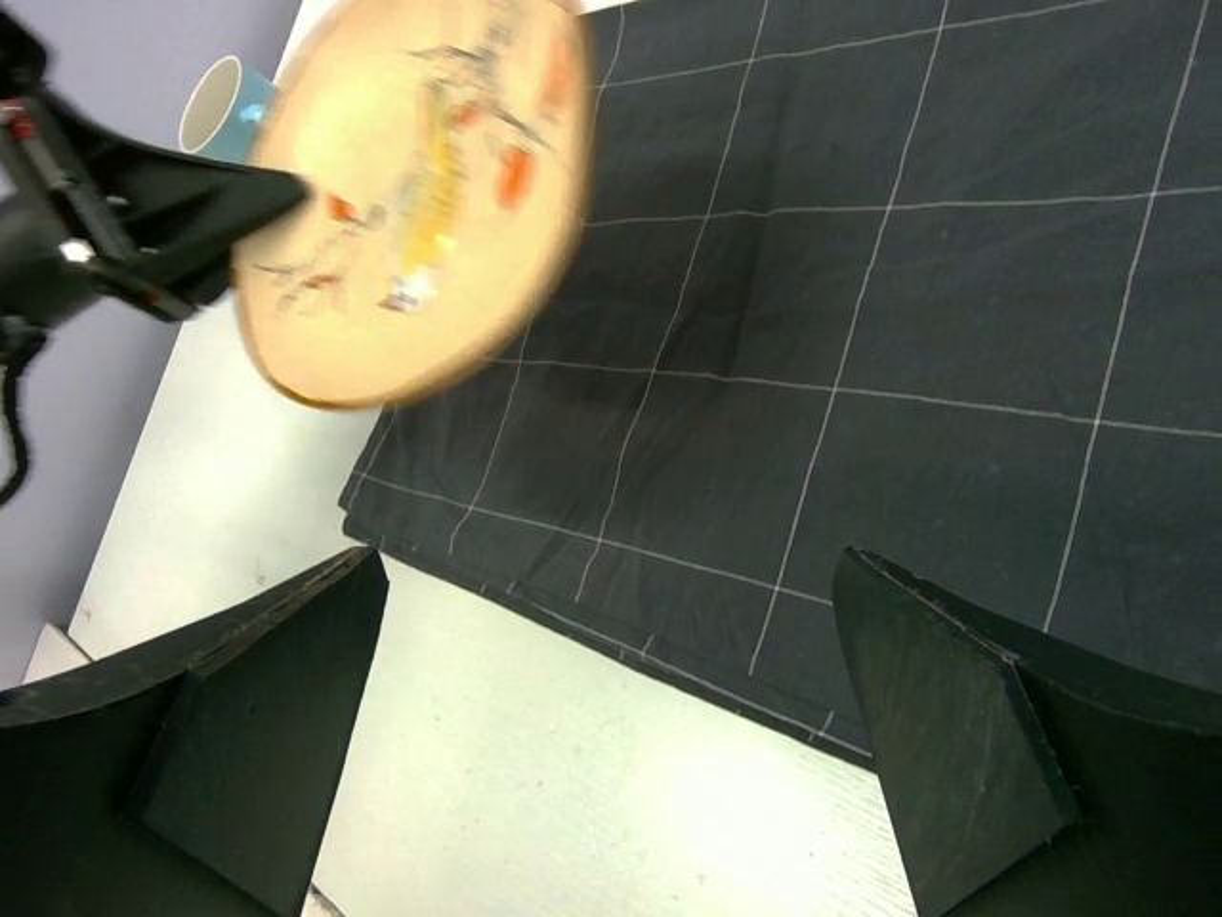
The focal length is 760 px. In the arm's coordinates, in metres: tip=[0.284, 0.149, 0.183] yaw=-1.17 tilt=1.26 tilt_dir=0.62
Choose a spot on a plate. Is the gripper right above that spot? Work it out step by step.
Plate: pixel (421, 191)
Spot straight below the gripper: (873, 636)
Gap right in the image ~ -0.130 m
Gap up in the image ~ 0.180 m
Image right, in the arm's axes = (cos(yaw), sin(yaw)) = (cos(-1.17), sin(-1.17)) = (0.390, -0.921)
Image up, in the arm's axes = (-sin(yaw), cos(yaw)) = (0.921, 0.390)
Move = gap right * image right + gap up * image up = -0.130 * (0.390, -0.921) + 0.180 * (0.921, 0.390) = (0.115, 0.190) m
New position = tip + move = (0.284, 0.149) + (0.115, 0.190) = (0.399, 0.339) m
Distance to move = sqrt(0.115**2 + 0.190**2) = 0.222 m
Lined up (within 0.02 m)? 0.222 >= 0.02, so no
